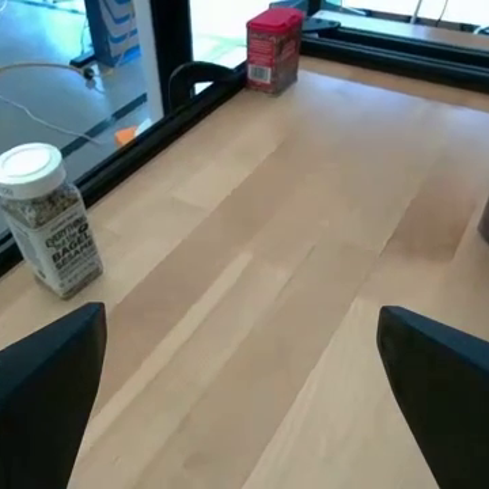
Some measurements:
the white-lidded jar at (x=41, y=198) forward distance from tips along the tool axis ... 175 mm.
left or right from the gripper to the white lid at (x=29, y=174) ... Left.
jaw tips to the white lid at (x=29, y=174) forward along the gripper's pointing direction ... 169 mm.
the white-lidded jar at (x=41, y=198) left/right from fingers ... Left: 106 mm.
